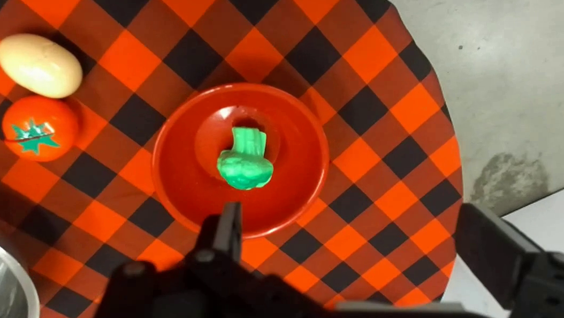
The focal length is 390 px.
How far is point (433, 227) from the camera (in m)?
0.496
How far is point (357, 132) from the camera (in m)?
0.419
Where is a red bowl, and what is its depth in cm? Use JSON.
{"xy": [297, 165], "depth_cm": 40.2}
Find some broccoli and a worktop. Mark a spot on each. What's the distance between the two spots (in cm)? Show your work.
Broccoli: pixel (245, 163), depth: about 36.6 cm
Worktop: pixel (395, 106), depth: about 41.2 cm
Gap across the image: about 16.6 cm
Depth gap = 41.2 - 36.6 = 4.6 cm
Total distance = sqrt(gap across the image^2 + depth gap^2) = sqrt(16.6^2 + 4.6^2) = 17.2 cm
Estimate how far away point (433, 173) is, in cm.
45.7
